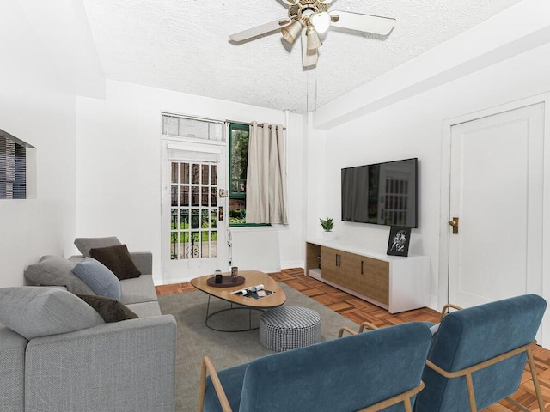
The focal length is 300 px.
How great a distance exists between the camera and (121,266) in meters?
3.06

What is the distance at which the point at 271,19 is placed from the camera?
264 cm

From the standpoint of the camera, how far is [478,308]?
1.20m

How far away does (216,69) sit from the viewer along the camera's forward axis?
11.9 ft

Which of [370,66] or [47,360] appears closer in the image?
[47,360]

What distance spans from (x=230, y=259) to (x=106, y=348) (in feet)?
11.3

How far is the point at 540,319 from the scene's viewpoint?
53.6 inches

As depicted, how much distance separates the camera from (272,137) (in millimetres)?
5004

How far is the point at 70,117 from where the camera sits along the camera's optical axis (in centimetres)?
349

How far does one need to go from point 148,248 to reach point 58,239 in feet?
4.37

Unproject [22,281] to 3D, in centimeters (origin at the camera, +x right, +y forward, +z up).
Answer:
(-175, 210, -53)

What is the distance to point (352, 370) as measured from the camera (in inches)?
35.6

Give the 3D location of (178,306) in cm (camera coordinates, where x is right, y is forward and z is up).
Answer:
(-108, 338, -113)

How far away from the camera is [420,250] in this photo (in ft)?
11.8

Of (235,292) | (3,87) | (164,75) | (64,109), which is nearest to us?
(3,87)

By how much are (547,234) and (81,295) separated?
3318 millimetres

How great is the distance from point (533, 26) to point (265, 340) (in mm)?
3188

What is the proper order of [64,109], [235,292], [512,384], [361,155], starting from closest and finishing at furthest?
1. [512,384]
2. [235,292]
3. [64,109]
4. [361,155]

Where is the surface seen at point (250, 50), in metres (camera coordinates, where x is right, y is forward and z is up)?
(-0.25, 3.14, 1.62)

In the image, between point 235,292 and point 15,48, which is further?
point 235,292

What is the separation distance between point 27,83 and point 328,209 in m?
4.23

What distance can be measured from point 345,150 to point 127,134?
10.5ft

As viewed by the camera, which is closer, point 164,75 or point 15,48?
point 15,48
